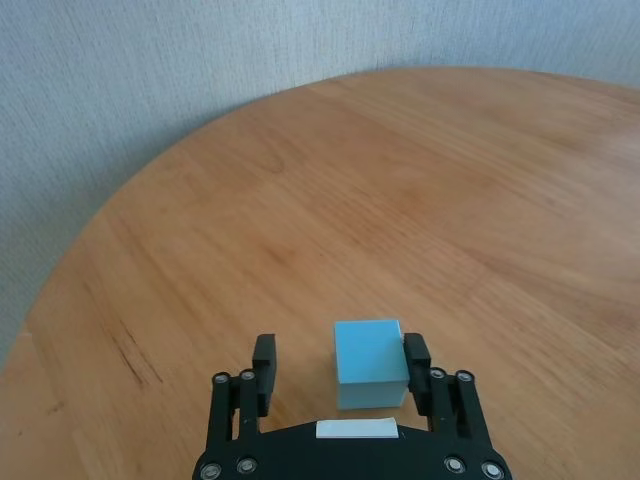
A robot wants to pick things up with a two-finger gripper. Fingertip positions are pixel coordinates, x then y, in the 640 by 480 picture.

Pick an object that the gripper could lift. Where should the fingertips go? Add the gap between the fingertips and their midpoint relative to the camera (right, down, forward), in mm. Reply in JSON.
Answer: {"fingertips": [[312, 374], [424, 372]], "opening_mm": 54, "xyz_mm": [26, 63, 189]}

